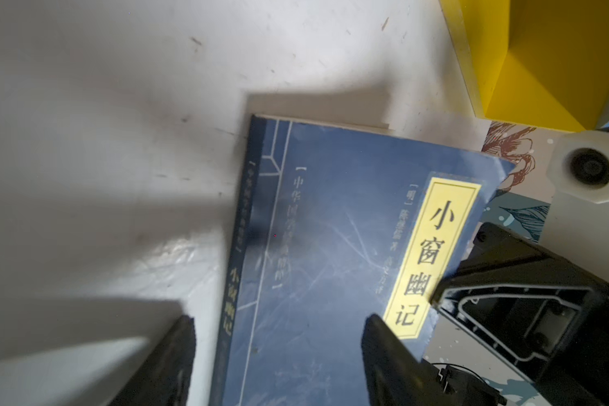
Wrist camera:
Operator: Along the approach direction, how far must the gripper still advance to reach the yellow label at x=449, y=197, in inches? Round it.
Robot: 2 in
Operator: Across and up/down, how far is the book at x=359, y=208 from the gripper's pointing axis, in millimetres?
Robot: 34 mm right, then 25 mm up
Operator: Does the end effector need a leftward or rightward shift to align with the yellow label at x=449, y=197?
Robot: right
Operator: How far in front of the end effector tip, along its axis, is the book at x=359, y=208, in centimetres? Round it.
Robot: 3 cm
